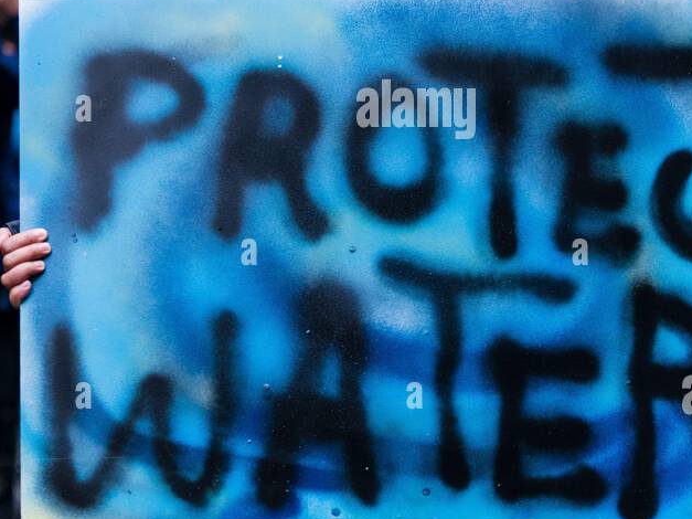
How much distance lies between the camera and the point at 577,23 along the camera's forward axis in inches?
112

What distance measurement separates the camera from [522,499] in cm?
280

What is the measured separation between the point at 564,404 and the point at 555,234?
0.88 feet

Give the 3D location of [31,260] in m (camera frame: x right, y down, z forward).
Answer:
(-0.49, 0.00, 2.81)

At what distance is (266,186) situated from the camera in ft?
9.29

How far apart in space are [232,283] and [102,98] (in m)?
0.36

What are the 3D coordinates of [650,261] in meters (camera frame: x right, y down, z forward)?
(0.49, 0.00, 2.84)

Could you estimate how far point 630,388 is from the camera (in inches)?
111

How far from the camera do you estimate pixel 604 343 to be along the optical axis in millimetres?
2826

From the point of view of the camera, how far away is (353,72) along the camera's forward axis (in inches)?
111

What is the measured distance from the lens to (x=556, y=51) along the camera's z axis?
2.85 meters

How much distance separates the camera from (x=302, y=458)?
9.19 ft

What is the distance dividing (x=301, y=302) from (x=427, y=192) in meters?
0.27

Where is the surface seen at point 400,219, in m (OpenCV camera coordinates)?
(0.09, -0.06, 2.84)

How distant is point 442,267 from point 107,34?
65 cm

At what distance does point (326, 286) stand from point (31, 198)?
48 cm

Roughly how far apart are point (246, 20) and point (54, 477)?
2.56 ft

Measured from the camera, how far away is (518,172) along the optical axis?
9.32 feet
